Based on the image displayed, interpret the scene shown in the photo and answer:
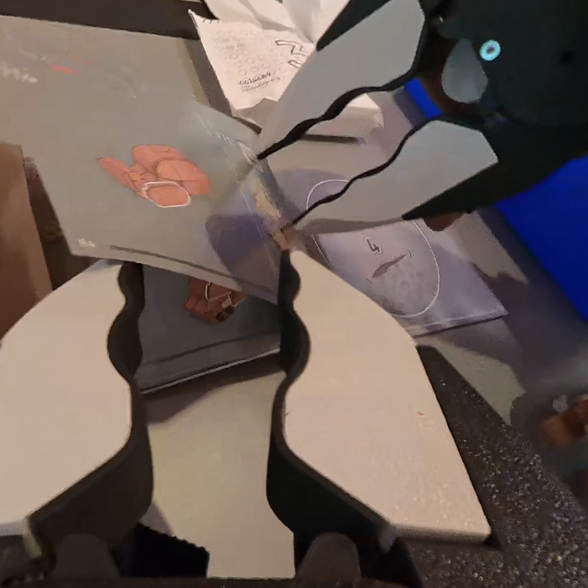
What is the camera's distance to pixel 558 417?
1.027ft

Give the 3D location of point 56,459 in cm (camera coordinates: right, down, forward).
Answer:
(-3.5, 2.4, 6.4)

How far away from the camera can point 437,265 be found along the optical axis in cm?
35.2

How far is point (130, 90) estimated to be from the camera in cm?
22.6

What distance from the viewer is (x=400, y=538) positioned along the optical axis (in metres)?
0.064

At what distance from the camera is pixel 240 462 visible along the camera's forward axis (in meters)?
0.207

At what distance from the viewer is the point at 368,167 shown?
1.232 feet

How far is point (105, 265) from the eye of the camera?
0.109 metres

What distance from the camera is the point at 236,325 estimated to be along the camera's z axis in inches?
8.37

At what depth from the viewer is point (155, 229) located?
4.91 inches
